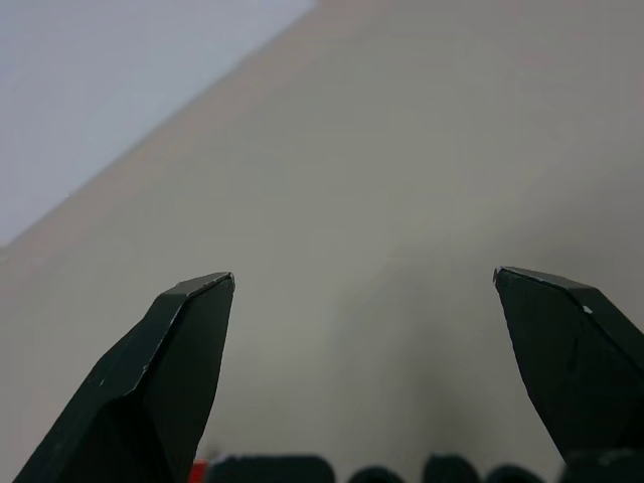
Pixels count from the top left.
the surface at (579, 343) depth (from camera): 71 mm
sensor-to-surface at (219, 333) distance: 90 mm
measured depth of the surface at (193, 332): 74 mm
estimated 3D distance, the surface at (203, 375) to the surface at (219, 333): 13 mm
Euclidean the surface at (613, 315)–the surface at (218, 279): 79 mm
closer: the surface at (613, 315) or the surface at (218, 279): the surface at (613, 315)
